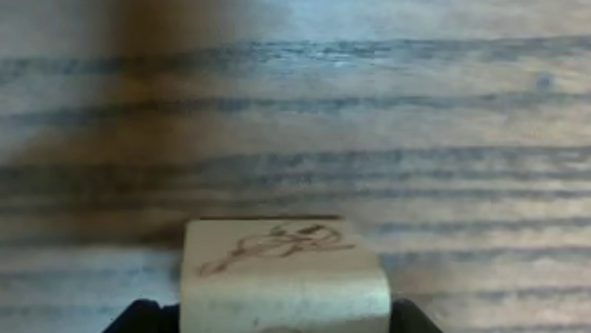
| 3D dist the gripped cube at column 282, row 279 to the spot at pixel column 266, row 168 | 1.1 inches |
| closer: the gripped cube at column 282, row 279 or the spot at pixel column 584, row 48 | the gripped cube at column 282, row 279 |
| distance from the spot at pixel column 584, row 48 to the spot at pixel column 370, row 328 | 2.8 inches |
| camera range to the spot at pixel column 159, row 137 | 4.2 inches |
